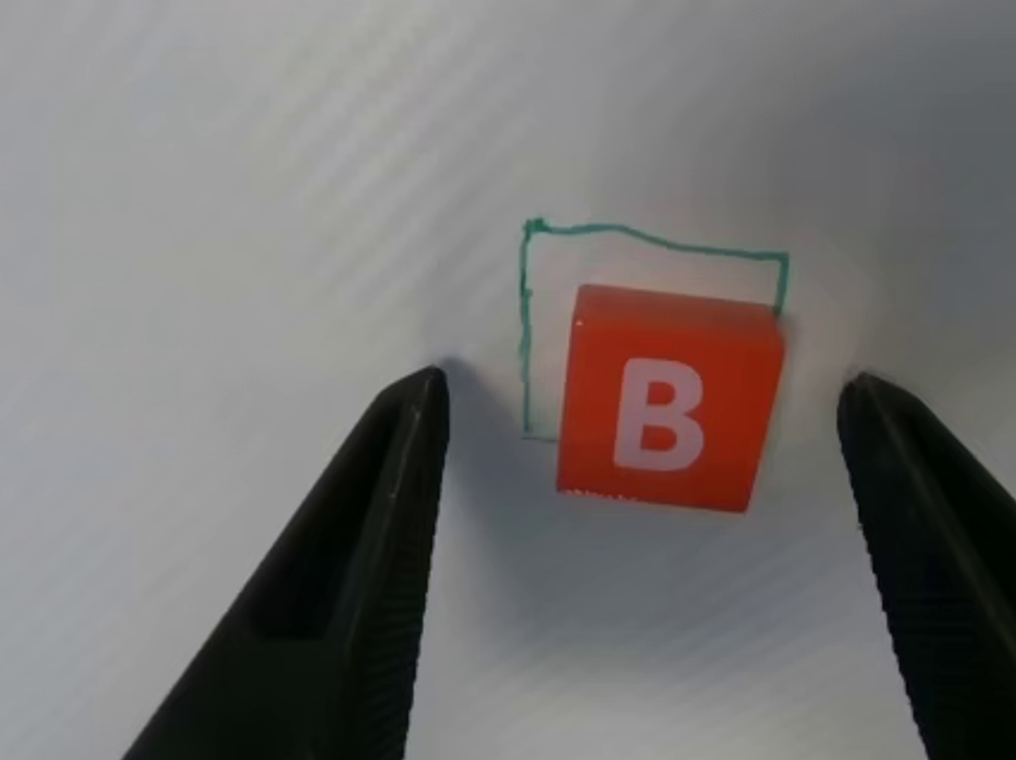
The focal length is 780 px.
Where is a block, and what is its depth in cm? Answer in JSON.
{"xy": [672, 381], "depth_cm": 10.9}
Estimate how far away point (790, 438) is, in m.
0.129
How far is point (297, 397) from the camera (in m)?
0.130
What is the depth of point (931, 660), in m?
0.091
